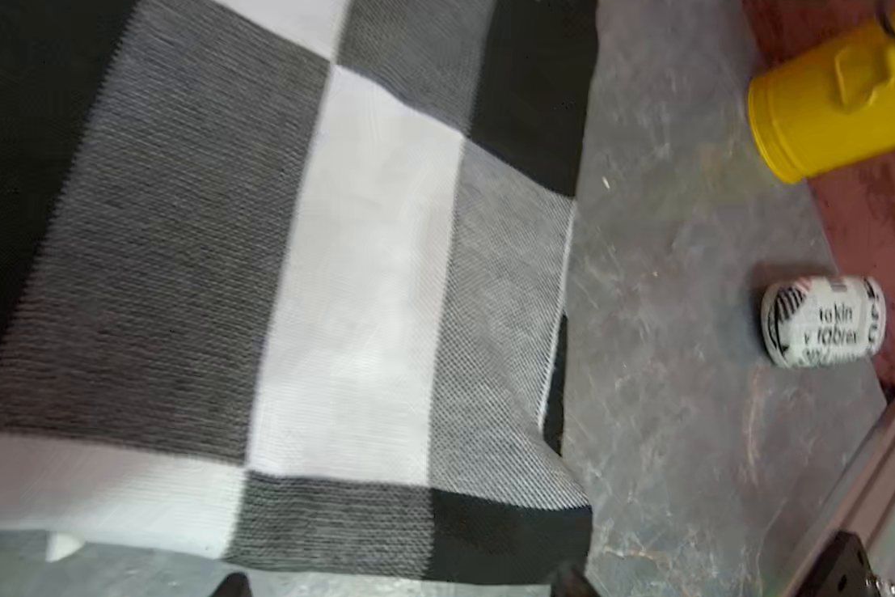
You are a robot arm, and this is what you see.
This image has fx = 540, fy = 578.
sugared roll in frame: no
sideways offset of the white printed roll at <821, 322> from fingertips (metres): right: 0.298
